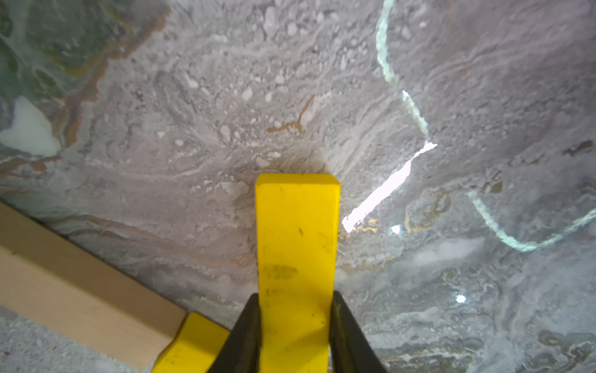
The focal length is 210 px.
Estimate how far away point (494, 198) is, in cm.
9.1
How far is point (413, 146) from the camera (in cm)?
8.2
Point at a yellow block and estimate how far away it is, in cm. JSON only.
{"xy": [296, 200], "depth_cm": 7.2}
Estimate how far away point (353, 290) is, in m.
0.107
